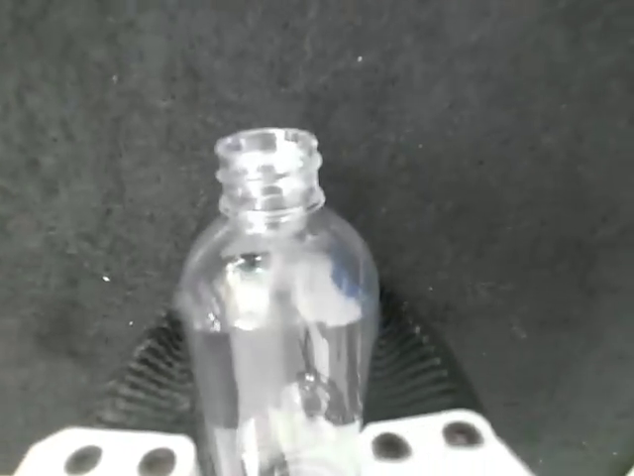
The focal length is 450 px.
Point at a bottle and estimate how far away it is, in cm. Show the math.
Location: (278, 292)
Edge pixels: (175, 301), (377, 301)
Apparent span = 377 - 175 = 202 px
Physical span ≈ 4.9 cm
Depth = focal length * physical span / apparent span = 450 * 4.9 / 202 = 10.9 cm
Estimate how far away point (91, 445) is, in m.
0.078
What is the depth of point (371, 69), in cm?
10.0
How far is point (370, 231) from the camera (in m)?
0.117
